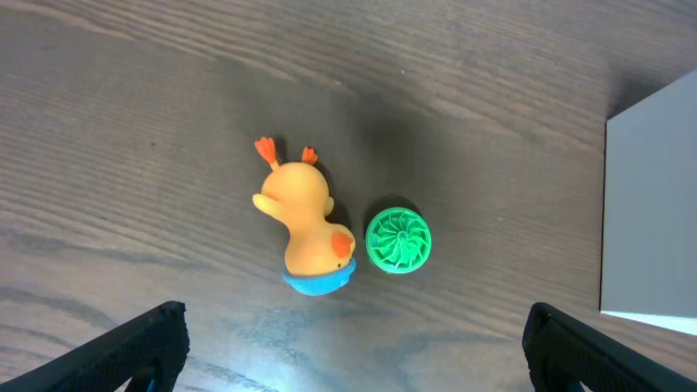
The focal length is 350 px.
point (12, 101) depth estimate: 0.303 m
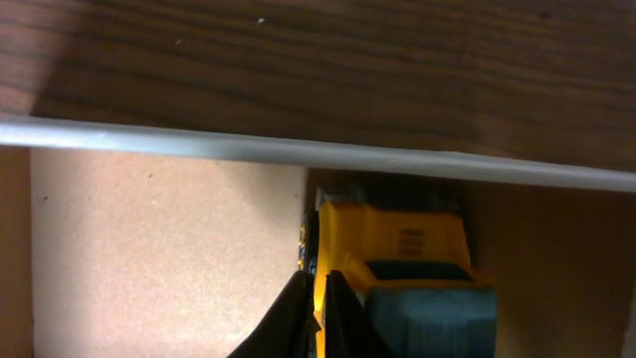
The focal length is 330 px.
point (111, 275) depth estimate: 0.145 m
